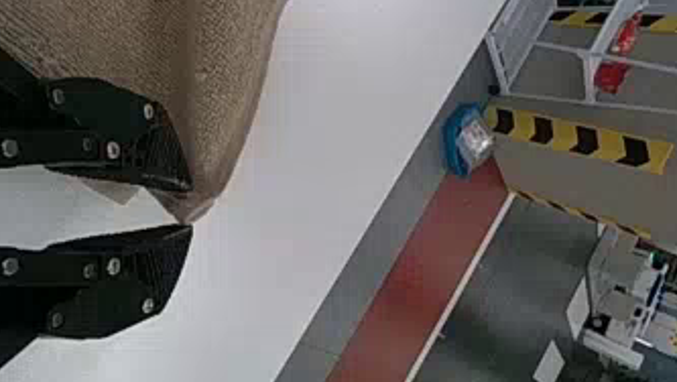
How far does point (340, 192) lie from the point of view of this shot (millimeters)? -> approx. 337 millimeters
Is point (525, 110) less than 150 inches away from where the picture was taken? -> yes
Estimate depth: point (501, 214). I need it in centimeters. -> approx. 285.1 centimeters
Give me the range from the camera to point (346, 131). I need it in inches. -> approx. 12.6 inches
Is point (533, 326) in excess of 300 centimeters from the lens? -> yes
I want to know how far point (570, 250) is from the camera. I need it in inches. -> approx. 185.7 inches
